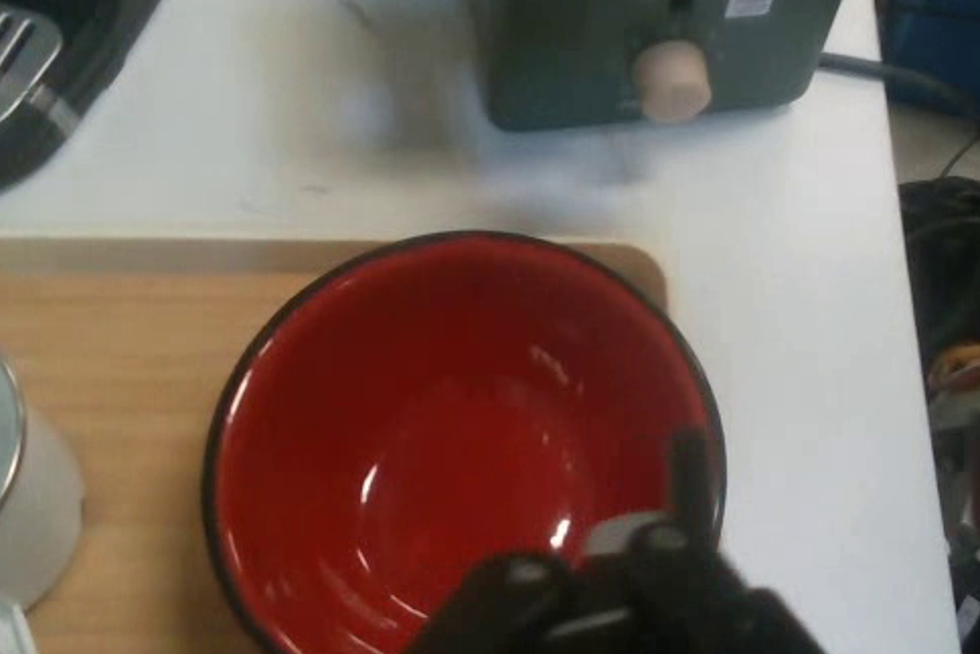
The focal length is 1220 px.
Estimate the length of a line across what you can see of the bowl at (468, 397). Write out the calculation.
True span ≈ 15.3 cm
Opposite edges: (211, 548), (675, 329)
Span in the image = √((675 − 211)² + (548 − 329)²) = 513 px
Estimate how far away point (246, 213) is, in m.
0.471
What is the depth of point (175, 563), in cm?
40.6
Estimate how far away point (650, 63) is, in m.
0.449
